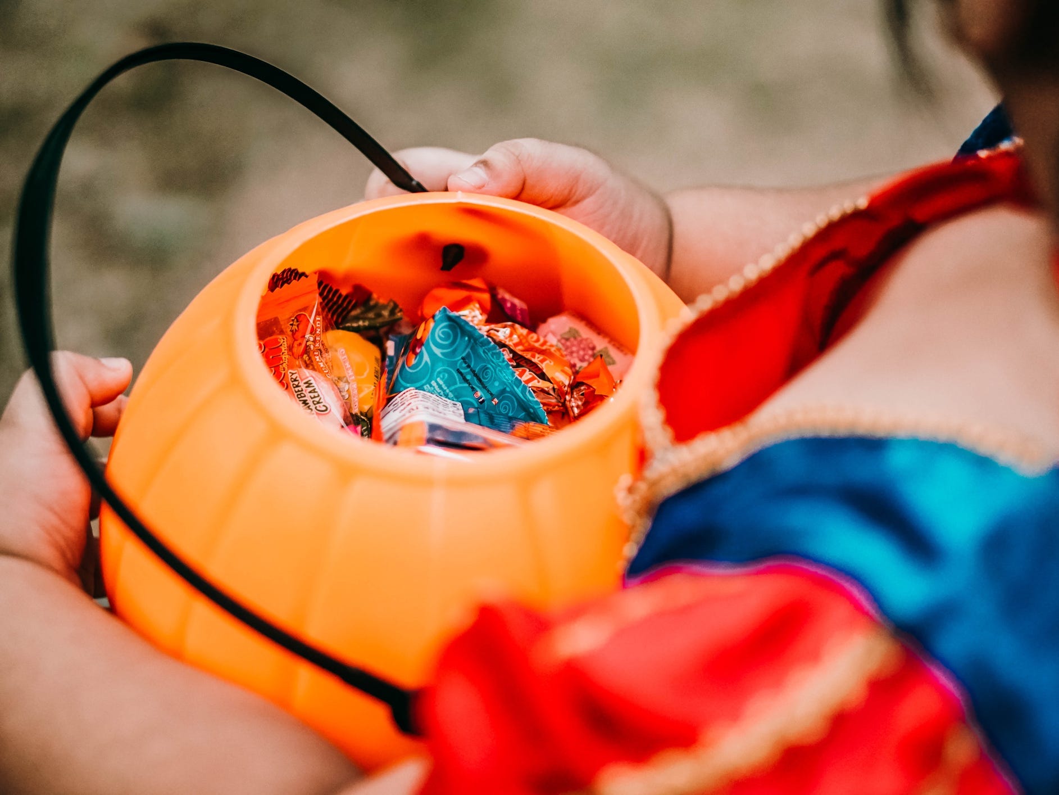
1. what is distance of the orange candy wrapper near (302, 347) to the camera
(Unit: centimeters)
Around 37.9 centimeters.
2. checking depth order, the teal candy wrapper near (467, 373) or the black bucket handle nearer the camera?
The black bucket handle.
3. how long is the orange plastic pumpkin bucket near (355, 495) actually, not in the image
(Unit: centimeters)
Around 18.3 centimeters.
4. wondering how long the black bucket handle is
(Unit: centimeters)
Around 20.7 centimeters.
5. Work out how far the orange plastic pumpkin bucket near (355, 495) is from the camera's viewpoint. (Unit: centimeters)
Around 29.4 centimeters.
